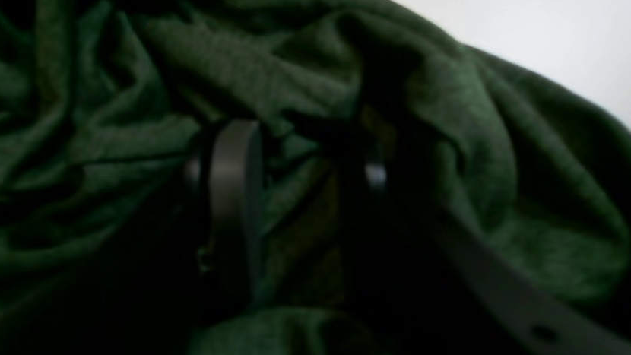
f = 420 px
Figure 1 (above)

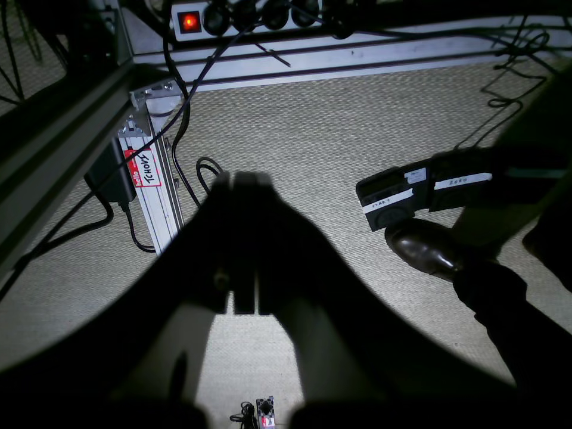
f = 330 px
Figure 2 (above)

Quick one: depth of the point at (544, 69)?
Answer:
Around 596 mm.
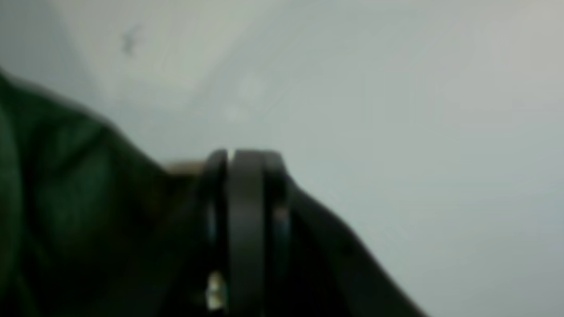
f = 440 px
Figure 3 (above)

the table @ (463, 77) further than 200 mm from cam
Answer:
No.
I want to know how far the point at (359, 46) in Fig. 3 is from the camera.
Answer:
Estimated at 124 mm.
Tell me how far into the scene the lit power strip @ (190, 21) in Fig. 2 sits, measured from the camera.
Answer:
The depth is 462 mm.
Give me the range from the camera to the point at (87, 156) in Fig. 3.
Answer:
120 mm or so.
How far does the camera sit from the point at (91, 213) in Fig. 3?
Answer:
Roughly 117 mm from the viewpoint.
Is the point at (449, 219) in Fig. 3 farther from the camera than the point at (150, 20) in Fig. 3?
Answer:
No.
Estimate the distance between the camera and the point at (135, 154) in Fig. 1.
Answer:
Looks like 104 mm.
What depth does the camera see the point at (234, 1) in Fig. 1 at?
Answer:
Estimated at 114 mm.
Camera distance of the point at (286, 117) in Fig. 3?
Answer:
125 mm.
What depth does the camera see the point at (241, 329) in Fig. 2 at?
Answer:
Approximately 967 mm.
